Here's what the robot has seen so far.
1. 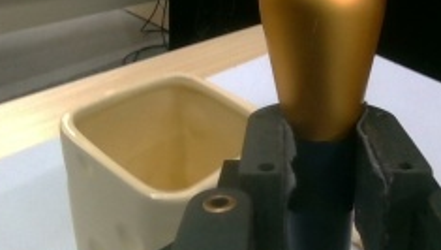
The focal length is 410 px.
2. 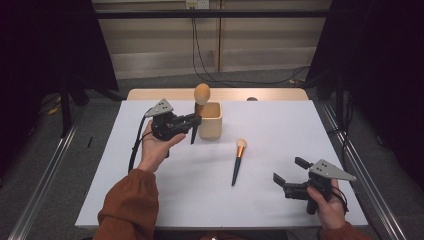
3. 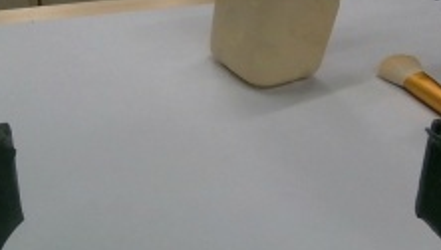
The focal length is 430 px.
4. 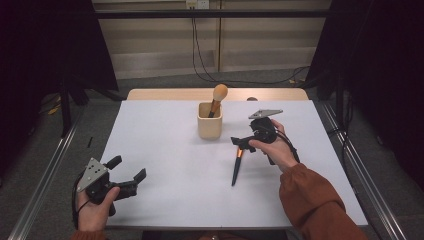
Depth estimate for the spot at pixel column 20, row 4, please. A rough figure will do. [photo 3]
Looking through the camera, the spot at pixel column 20, row 4 is about 1.40 metres away.
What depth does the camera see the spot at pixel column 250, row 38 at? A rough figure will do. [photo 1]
Looking through the camera, the spot at pixel column 250, row 38 is about 0.61 metres away.
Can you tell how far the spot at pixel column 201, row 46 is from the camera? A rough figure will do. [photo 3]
The camera depth at the spot at pixel column 201, row 46 is 0.42 metres.
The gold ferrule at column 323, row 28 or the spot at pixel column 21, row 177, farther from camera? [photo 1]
As for the gold ferrule at column 323, row 28 and the spot at pixel column 21, row 177, the farther away is the spot at pixel column 21, row 177.
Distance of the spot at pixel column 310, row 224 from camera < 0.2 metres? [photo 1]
Yes.
